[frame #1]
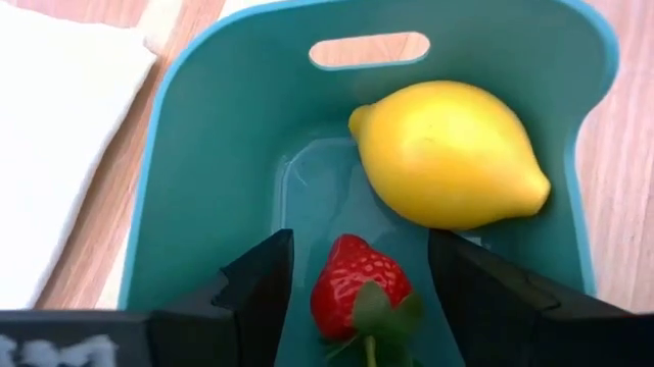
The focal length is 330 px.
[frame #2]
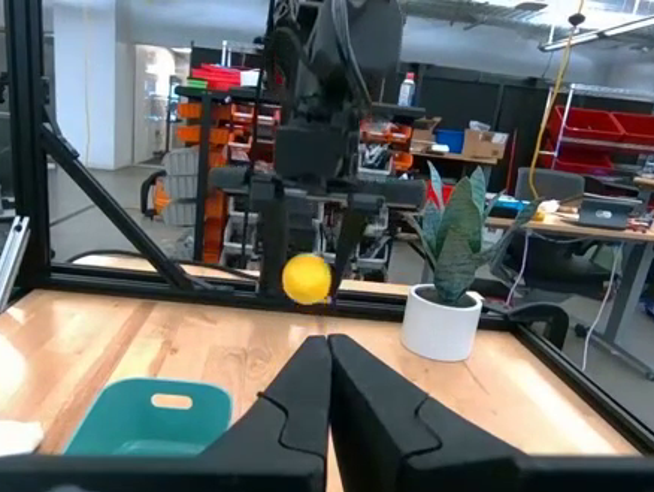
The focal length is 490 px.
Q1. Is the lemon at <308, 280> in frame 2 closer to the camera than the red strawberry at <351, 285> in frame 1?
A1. No

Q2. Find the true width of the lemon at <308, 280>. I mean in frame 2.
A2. 41 millimeters

